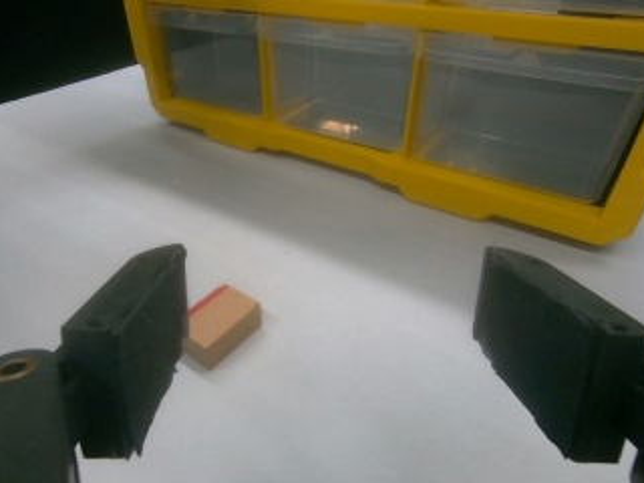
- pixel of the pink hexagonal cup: not visible
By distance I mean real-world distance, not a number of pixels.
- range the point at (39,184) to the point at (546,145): 0.345 m
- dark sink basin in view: false
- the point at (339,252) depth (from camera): 0.259 m
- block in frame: true
